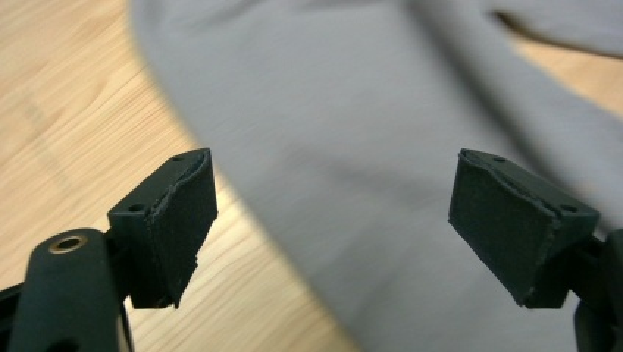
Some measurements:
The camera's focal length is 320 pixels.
Q: What's the depth to the spot at x=15, y=214?
A: 0.178 m
Q: So how much further back is the spot at x=487, y=106 than the spot at x=429, y=299, then?
A: 0.041 m
Q: What's the distance to the spot at x=272, y=71 from the camera position?
A: 0.206 m
Q: What's the depth of the spot at x=360, y=222 in this frame?
A: 0.153 m
Q: How far away from the viewer does the spot at x=545, y=13 sit?
A: 0.202 m
